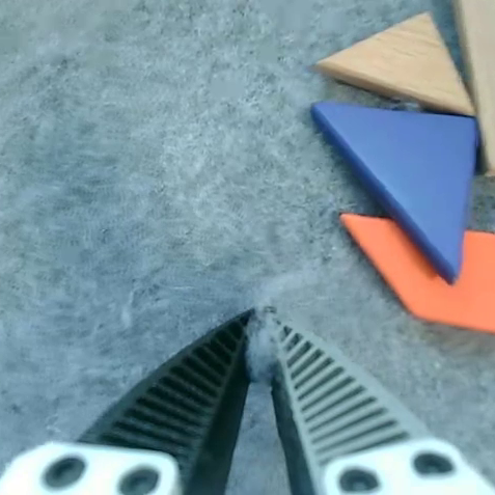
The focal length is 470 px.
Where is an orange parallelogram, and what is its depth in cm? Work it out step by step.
Pixel: (485, 282)
Edge pixels: (467, 328), (483, 232)
Apparent size = √((483 − 467)² + (328 − 232)²) = 97 px
True size ≈ 2.5 cm
Distance = focal length × true size ÷ apparent size = 470 × 2.5 ÷ 97 = 12.1 cm
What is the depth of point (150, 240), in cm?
15.4
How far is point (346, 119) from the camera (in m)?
0.13
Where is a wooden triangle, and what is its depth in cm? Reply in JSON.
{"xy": [401, 64], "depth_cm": 13.2}
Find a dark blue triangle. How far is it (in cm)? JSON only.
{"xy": [407, 168], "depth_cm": 12.4}
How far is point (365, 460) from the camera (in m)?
0.08
